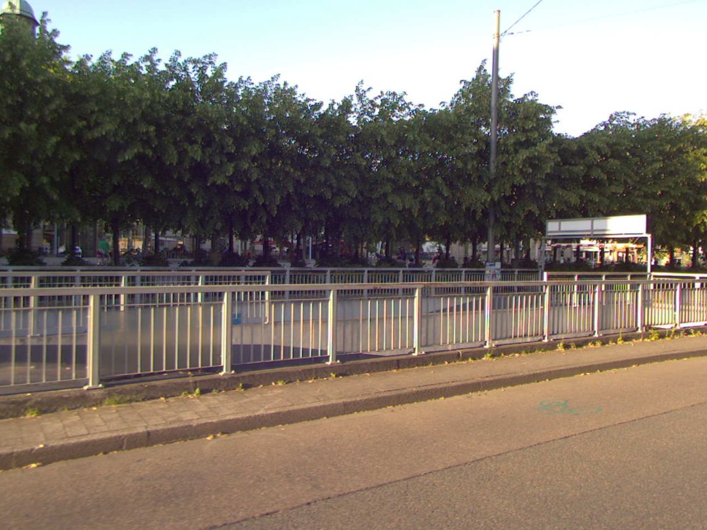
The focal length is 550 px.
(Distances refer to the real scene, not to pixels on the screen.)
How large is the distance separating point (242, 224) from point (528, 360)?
41.2 feet

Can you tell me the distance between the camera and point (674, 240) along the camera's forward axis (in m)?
25.2

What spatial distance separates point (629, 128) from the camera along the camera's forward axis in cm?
2439

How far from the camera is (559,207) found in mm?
22879

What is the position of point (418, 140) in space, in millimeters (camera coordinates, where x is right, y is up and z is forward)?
(2357, 4482, 20616)

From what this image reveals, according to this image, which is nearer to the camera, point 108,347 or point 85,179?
point 108,347

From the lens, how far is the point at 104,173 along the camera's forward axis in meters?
16.8

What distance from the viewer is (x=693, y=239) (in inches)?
1042

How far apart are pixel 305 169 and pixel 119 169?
633 cm

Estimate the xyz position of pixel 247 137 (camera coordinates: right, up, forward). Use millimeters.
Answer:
(-3431, 3960, 17376)

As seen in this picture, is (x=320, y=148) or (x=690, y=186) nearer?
(x=320, y=148)

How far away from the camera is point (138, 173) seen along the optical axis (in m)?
15.8

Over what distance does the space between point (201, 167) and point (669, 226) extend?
66.9 feet

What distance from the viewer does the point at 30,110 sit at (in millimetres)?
13575

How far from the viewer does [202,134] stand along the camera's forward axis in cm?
1754

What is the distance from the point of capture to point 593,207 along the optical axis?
77.7 ft

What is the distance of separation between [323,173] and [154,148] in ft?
19.5

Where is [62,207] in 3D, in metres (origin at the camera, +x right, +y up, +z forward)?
(-8.09, 1.53, 14.57)

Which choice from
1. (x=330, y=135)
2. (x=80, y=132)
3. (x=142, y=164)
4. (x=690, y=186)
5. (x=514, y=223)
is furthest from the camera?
(x=690, y=186)

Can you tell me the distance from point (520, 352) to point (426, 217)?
43.6 ft

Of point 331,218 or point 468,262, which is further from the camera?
point 468,262

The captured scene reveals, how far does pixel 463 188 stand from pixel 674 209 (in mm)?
10848

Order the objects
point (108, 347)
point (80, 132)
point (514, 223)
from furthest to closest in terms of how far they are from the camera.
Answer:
point (514, 223)
point (80, 132)
point (108, 347)
